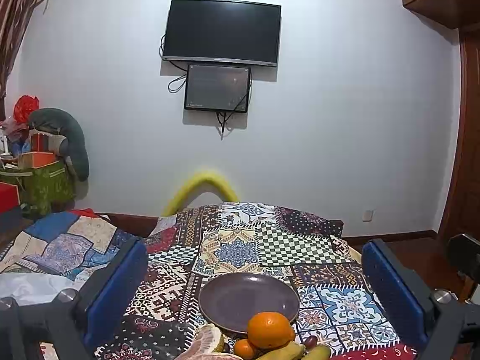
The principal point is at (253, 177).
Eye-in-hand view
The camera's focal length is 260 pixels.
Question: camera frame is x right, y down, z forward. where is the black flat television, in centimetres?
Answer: -21.1, -82.9, 144.6

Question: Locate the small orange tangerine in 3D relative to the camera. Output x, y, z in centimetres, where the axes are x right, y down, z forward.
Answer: -1.6, 27.4, 31.8

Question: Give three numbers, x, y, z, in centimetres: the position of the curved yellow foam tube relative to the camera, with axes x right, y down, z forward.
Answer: -33.2, 7.0, 165.8

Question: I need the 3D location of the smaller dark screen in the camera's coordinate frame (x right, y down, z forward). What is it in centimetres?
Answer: -23.1, -44.1, 151.7

